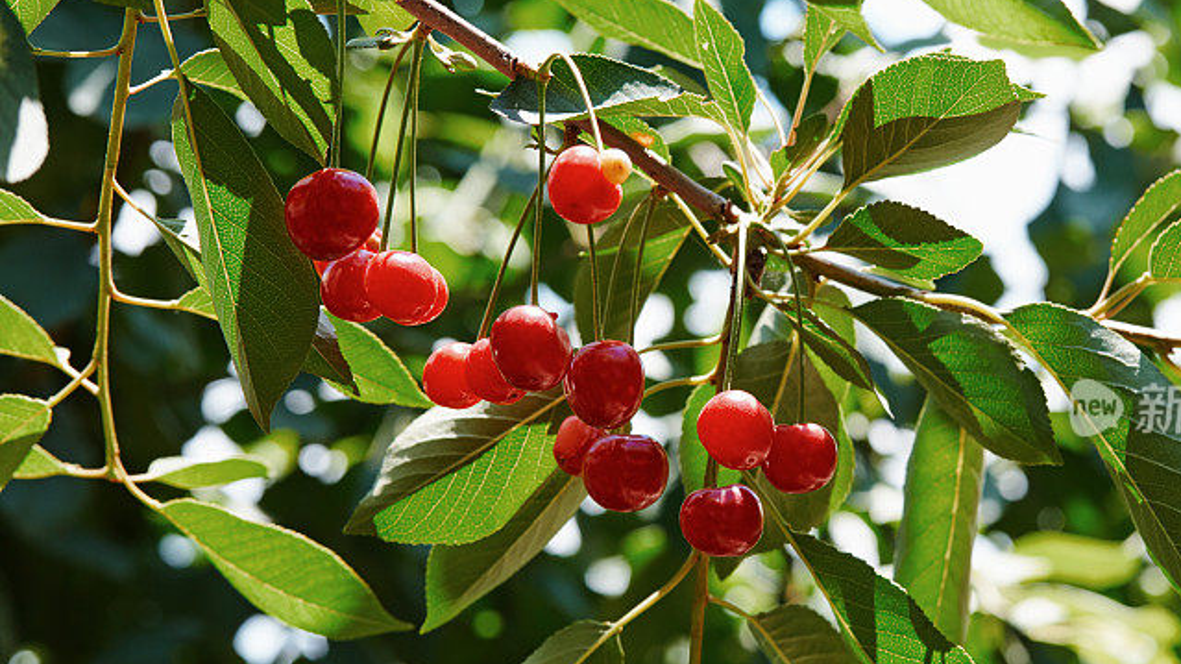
Euclidean distance the dark green leaf near (246, 256) to the cherry near (331, 213):
2.0 cm
required jaw opening for the cherry near (331, 213):
1.9 cm
camera depth of the cherry near (331, 213):
39.0 cm
spatial distance the cherry stem near (503, 269) to the cluster of cherries near (551, 359):
3.0 cm
